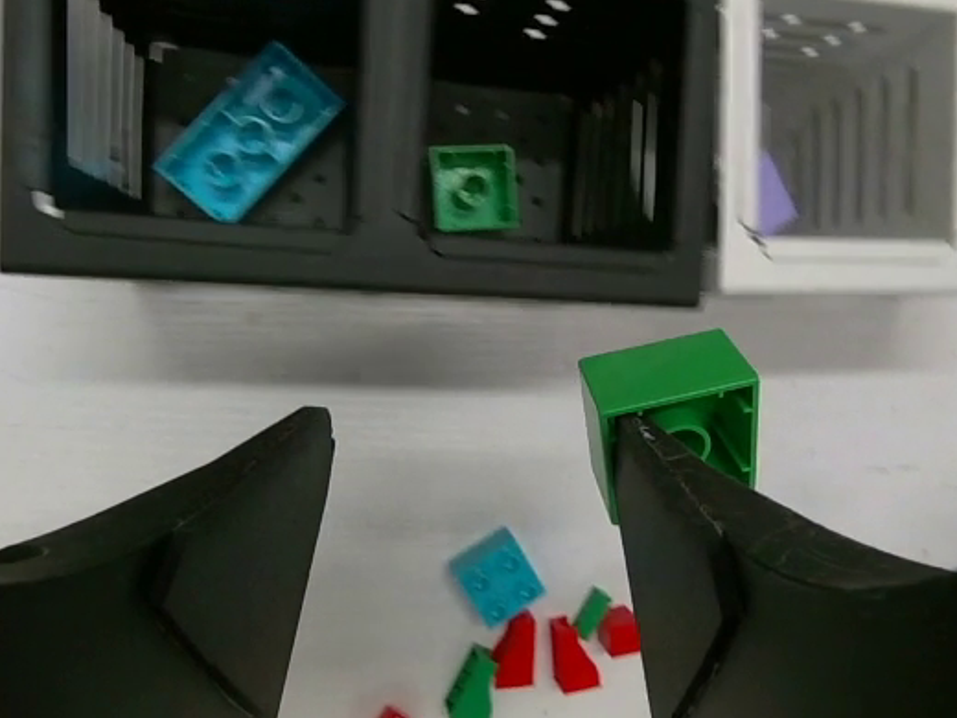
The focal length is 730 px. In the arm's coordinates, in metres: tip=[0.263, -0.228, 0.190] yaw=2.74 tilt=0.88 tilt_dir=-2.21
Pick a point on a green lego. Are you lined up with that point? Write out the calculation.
Green lego: pixel (674, 396)
Spot straight below the gripper: (373, 367)
Offset right in the picture ≈ 0.036 m
Offset up in the picture ≈ 0.008 m (as if seen from straight overhead; perspective puts the point's pixel below the landing spot)
Picture right, in the arm's axes = (cos(yaw), sin(yaw)) = (cos(2.74), sin(2.74)) = (-0.920, 0.391)
Picture up, in the arm's axes = (-sin(yaw), cos(yaw)) = (-0.391, -0.920)
Move = offset right · picture right + offset up · picture up = 0.036 · (-0.920, 0.391) + 0.008 · (-0.391, -0.920) = (-0.036, 0.007) m
Target = tip + move = (0.263, -0.228) + (-0.036, 0.007) = (0.227, -0.221) m
Length of the move = √((-0.036)² + 0.007²) = 0.037 m
Lined up (within 0.02 m)? 0.037 ≥ 0.02, so no
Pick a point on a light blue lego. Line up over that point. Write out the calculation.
Light blue lego: pixel (247, 131)
Spot straight below the gripper: (373, 367)
Offset right in the picture ≈ -0.050 m
Offset up in the picture ≈ 0.091 m
Picture right, in the arm's axes = (cos(yaw), sin(yaw)) = (cos(2.74), sin(2.74)) = (-0.920, 0.391)
Picture up, in the arm's axes = (-sin(yaw), cos(yaw)) = (-0.391, -0.920)
Move = offset right · picture right + offset up · picture up = -0.050 · (-0.920, 0.391) + 0.091 · (-0.391, -0.920) = (0.010, -0.103) m
Target = tip + move = (0.263, -0.228) + (0.010, -0.103) = (0.273, -0.331) m
Length of the move = √(0.010² + (-0.103)²) = 0.103 m
Lined up already (within 0.02 m)? 0.103 ≥ 0.02, so no
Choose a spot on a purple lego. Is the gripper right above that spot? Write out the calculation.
Purple lego: pixel (772, 190)
Spot straight below the gripper: (373, 367)
Offset right in the picture ≈ 0.156 m
Offset up in the picture ≈ 0.075 m
Picture right, in the arm's axes = (cos(yaw), sin(yaw)) = (cos(2.74), sin(2.74)) = (-0.920, 0.391)
Picture up, in the arm's axes = (-sin(yaw), cos(yaw)) = (-0.391, -0.920)
Move = offset right · picture right + offset up · picture up = 0.156 · (-0.920, 0.391) + 0.075 · (-0.391, -0.920) = (-0.173, -0.008) m
Target = tip + move = (0.263, -0.228) + (-0.173, -0.008) = (0.090, -0.236) m
Length of the move = √((-0.173)² + (-0.008)²) = 0.173 m
Lined up (within 0.02 m)? 0.173 ≥ 0.02, so no
